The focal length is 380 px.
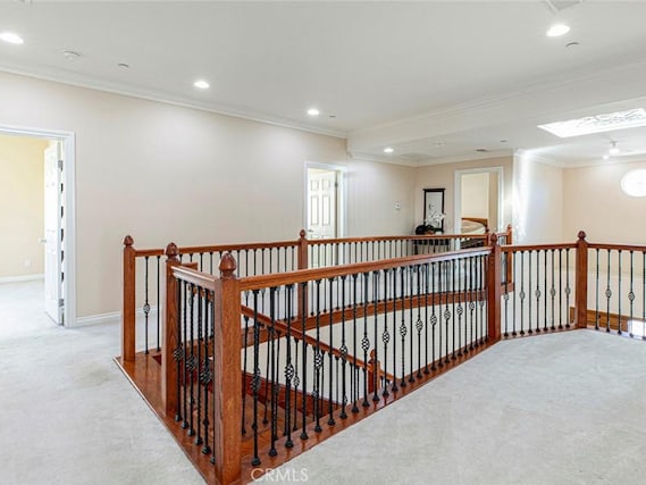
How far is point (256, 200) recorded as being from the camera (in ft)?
19.0

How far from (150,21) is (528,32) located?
10.1ft

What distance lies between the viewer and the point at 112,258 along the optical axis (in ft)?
15.0

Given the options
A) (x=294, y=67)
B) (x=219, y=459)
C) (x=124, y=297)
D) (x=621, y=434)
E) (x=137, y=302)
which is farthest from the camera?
(x=137, y=302)

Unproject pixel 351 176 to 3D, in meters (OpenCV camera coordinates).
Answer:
(0.54, -1.24, 7.21)

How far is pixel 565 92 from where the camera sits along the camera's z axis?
13.7ft

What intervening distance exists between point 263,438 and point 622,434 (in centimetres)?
207

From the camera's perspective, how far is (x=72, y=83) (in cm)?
424

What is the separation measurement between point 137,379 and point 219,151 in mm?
3361

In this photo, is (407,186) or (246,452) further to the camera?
(407,186)

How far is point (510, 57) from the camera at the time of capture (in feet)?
11.9

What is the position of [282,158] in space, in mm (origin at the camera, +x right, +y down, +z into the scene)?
(-638, -1324, 6071)

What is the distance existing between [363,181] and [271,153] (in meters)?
2.18

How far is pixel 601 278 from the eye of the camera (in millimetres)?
8295

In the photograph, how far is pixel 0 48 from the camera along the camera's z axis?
363cm

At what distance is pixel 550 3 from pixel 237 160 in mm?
4076

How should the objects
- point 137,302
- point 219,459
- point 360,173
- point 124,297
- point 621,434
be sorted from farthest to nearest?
1. point 360,173
2. point 137,302
3. point 124,297
4. point 621,434
5. point 219,459

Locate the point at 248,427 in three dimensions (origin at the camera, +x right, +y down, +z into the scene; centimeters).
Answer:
(-51, 126, 263)

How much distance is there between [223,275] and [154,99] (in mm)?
3917

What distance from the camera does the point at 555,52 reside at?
3.52 meters

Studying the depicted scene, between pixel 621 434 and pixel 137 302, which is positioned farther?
pixel 137 302

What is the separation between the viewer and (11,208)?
7.06m

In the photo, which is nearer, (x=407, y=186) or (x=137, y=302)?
(x=137, y=302)
